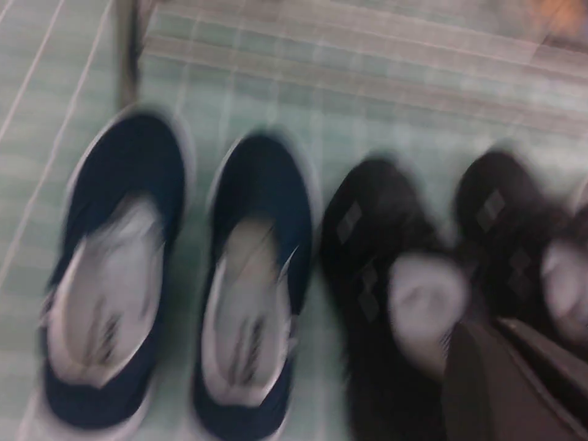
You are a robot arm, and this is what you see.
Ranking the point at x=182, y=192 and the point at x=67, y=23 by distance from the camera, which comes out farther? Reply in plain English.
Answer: The point at x=67, y=23, it's more distant.
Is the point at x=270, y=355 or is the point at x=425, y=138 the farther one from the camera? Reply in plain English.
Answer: That would be the point at x=425, y=138.
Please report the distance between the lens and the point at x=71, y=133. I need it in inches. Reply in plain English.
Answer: 20.6 in, roughly.
